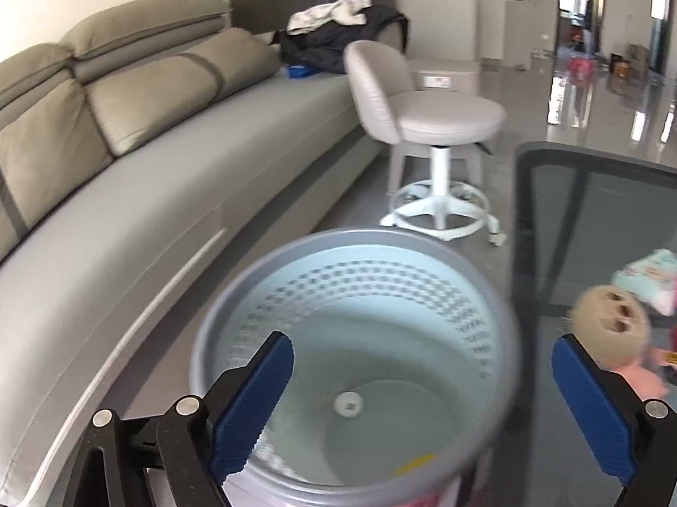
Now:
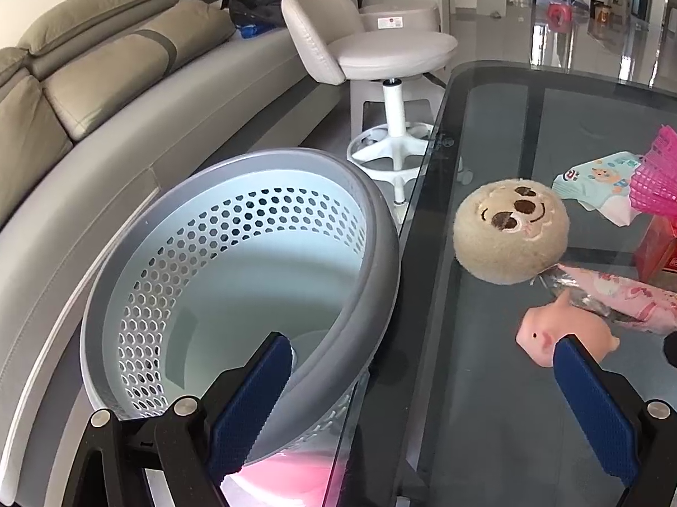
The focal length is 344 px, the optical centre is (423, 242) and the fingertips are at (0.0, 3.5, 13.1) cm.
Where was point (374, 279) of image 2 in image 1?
[508, 366]
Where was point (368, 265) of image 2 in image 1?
[501, 352]
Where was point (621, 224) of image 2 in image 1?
[666, 314]
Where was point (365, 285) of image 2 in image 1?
[503, 372]
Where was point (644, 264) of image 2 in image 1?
out of view
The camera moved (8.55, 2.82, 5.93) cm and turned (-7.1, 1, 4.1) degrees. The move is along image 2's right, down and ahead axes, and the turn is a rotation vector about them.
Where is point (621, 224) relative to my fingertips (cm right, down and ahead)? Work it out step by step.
Match in image 1: (666, 314)
Lens distortion: too large to triangulate
Estimated depth ≈ 19.3 cm
Right of the camera ≈ 12.7 cm
Down from the camera ≈ -1.1 cm
From the fingertips = (right, down, depth) - fingertips = (12.7, -1.1, 19.3) - (0.0, 3.5, 13.1) = (12.7, -4.6, 6.2) cm
Between the fingers? no
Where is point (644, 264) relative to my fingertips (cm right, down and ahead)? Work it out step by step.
Match in image 1: out of view, so can't triangulate
Estimated depth ≈ 18.8 cm
Right of the camera ≈ 14.3 cm
Down from the camera ≈ 1.4 cm
From the fingertips = (right, down, depth) - fingertips = (14.3, 1.4, 18.8) - (0.0, 3.5, 13.1) = (14.3, -2.1, 5.7) cm
Between the fingers? no
